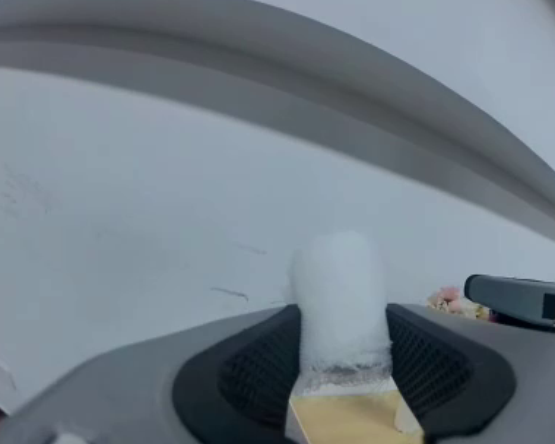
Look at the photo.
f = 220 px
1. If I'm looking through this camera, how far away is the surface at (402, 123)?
It's about 47.8 centimeters away.
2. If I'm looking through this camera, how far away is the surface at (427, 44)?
It's about 28.9 centimeters away.
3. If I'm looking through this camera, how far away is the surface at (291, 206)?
It's about 48.3 centimeters away.
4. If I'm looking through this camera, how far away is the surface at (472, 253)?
It's about 50.3 centimeters away.
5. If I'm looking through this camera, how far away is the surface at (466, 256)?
It's about 50.3 centimeters away.
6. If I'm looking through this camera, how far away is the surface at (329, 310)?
It's about 9.6 centimeters away.
